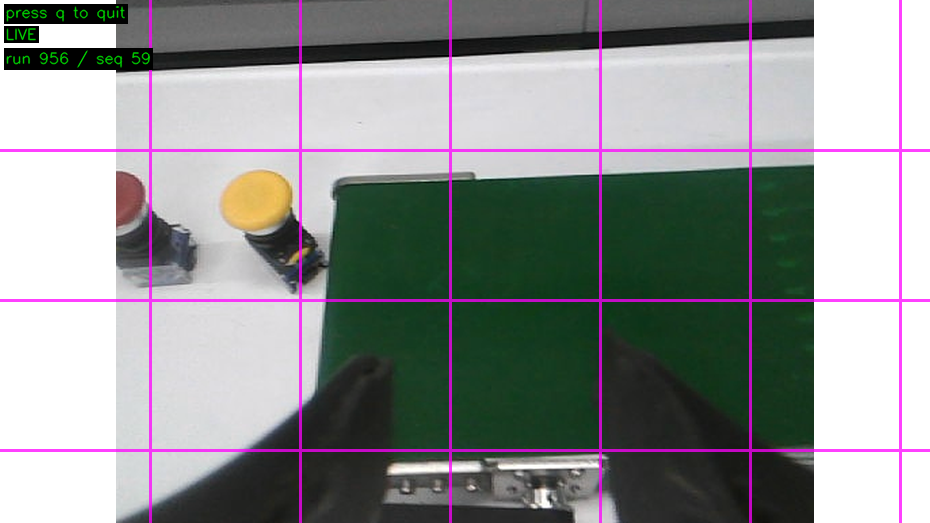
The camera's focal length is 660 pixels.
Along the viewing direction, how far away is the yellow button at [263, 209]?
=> Roughly 35.9 cm.
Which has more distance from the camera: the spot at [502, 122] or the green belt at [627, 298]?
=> The spot at [502, 122], I'd say.
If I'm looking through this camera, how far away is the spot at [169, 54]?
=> The spot at [169, 54] sits about 52.1 cm away.
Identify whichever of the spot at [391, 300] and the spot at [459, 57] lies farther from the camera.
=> Probably the spot at [459, 57].
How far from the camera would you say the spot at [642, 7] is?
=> Somewhere near 48.1 cm.
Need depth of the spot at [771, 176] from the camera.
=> It's 35.5 cm away.
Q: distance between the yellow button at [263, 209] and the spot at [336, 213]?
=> Roughly 3.8 cm in a straight line.
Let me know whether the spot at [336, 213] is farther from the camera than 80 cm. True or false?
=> False
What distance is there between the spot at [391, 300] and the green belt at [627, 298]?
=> Roughly 11.8 cm in a straight line.
